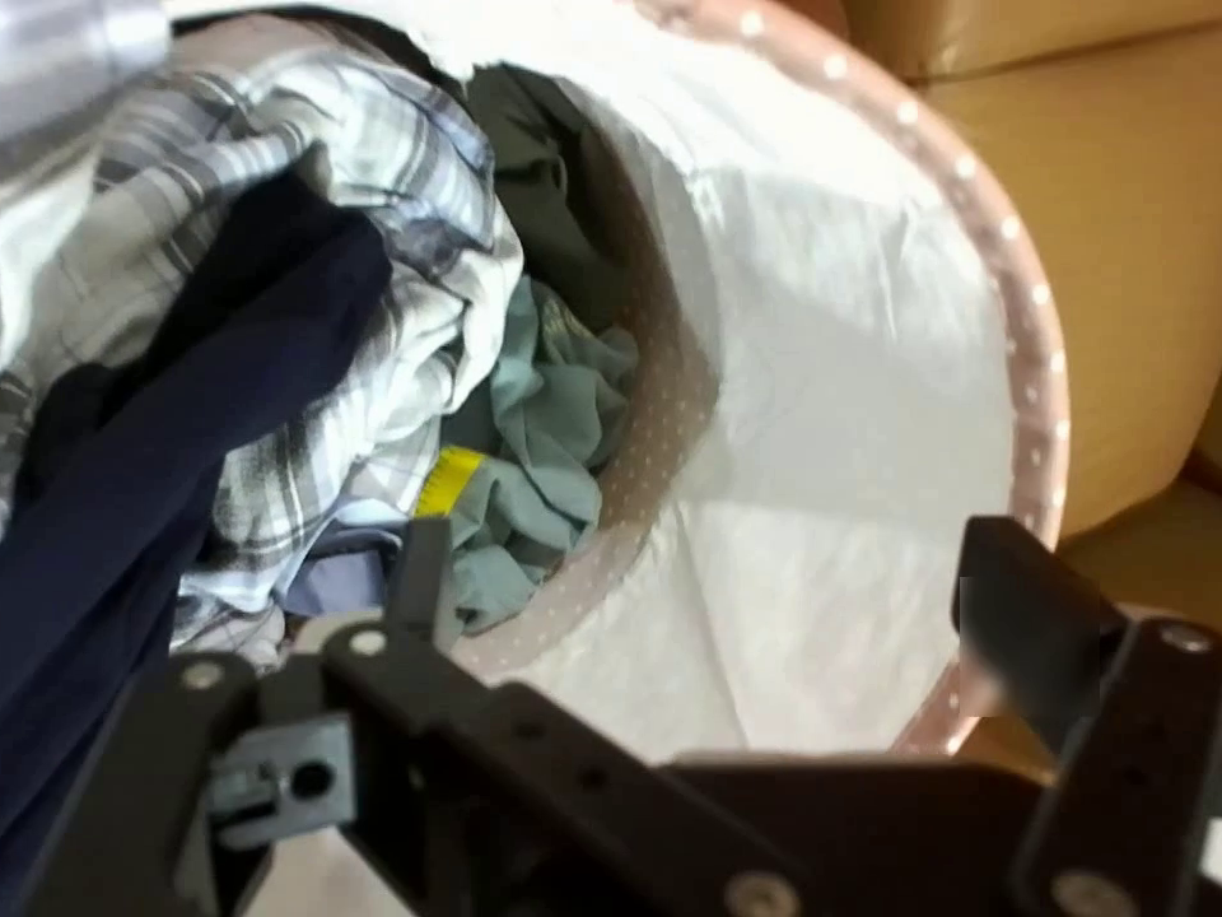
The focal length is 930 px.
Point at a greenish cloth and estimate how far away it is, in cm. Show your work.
Location: (527, 504)
Edge pixels: (497, 623), (575, 317)
Size in pixels = √((575 − 497)² + (623 − 317)²) = 316 px
Actual size ≈ 17.2 cm
Distance = focal length × actual size ÷ size in pixels = 930 × 17.2 ÷ 316 = 50.6 cm
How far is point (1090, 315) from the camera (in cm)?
98.6
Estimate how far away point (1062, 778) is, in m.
0.08
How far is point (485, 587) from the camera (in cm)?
49.8
